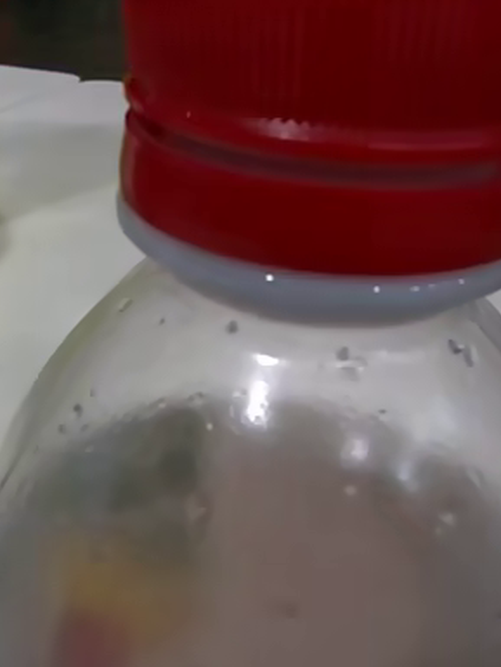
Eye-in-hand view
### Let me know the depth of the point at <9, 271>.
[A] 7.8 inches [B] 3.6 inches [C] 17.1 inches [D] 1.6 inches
C

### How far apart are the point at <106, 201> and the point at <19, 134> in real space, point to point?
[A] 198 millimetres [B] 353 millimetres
A

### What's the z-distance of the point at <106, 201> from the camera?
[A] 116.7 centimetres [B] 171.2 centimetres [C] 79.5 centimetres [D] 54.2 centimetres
D

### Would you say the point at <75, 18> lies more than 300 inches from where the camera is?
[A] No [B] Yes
A

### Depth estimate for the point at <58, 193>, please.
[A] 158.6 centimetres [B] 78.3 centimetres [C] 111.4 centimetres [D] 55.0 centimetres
D

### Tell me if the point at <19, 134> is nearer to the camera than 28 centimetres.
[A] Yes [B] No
B

